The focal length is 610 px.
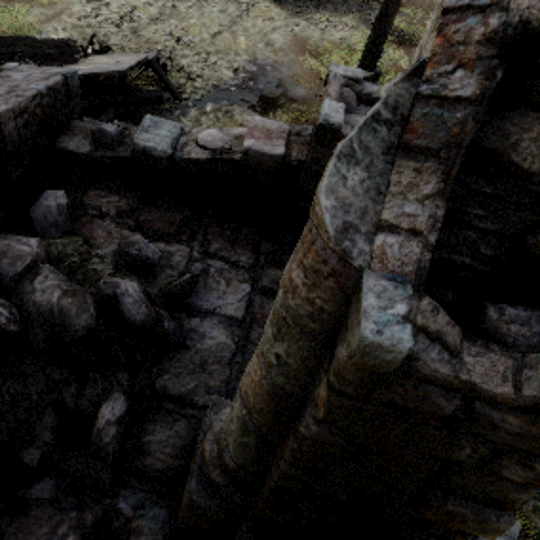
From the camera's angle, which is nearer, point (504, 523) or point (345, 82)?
point (504, 523)

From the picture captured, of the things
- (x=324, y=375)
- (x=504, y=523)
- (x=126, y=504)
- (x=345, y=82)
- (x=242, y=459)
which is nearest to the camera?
(x=324, y=375)

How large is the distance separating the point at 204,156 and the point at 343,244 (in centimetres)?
596

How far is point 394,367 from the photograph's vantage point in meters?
2.95

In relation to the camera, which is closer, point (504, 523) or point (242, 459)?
point (504, 523)

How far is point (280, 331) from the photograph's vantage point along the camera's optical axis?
3.77m

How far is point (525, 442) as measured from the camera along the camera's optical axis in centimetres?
328

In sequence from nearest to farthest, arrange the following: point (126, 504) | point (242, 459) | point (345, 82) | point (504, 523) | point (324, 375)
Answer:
point (324, 375) < point (504, 523) < point (242, 459) < point (126, 504) < point (345, 82)

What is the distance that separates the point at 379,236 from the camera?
304cm

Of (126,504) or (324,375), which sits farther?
(126,504)

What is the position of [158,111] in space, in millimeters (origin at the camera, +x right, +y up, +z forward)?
(-2565, 3610, 13283)

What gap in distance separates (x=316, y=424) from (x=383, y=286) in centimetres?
102

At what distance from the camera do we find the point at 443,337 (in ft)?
9.71

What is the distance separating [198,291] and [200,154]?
2.04 m

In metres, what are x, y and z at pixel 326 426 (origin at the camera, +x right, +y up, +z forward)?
(0.28, -0.86, 3.56)

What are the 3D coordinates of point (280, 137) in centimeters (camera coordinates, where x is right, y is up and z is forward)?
(9, 188, 856)

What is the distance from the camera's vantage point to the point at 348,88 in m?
8.35

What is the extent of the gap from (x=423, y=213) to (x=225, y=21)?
15011mm

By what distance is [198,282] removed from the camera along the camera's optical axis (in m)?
8.20

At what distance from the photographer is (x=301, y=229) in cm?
906

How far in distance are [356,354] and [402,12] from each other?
18.0 meters

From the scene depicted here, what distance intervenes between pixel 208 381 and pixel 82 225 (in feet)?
9.67

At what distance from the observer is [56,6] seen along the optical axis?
50.0ft
